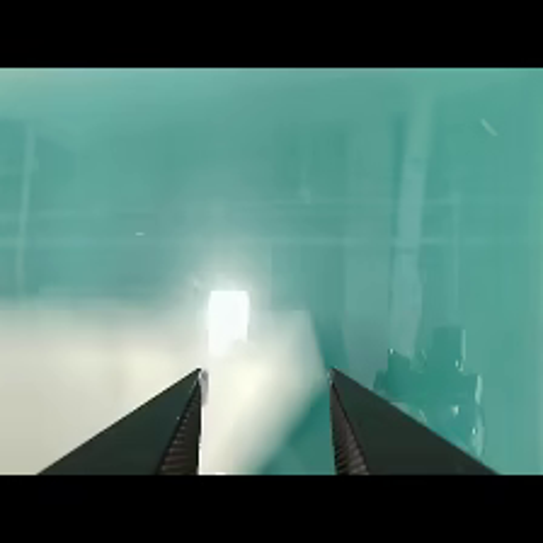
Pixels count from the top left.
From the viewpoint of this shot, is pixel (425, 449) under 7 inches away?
Yes
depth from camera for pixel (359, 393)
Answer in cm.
The depth is 14.3 centimeters.
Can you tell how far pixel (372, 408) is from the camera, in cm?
The camera is 13.3 centimeters from pixel (372, 408).
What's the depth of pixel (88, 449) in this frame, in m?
About 0.113 meters.
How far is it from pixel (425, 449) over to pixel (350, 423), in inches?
It comes to 0.9 inches.
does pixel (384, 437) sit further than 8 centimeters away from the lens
Yes
